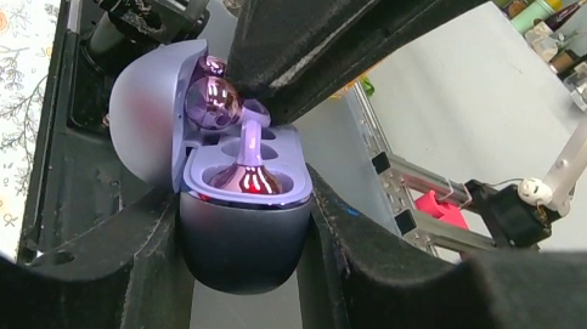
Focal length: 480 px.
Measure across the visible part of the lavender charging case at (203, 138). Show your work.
Physical size: about 5.8 cm
Endpoints: (149, 52), (290, 275)
Apparent size = sqrt((290 - 149)^2 + (275 - 52)^2) = 264 px
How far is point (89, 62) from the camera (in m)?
0.47
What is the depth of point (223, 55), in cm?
67.6
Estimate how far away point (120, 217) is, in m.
0.10
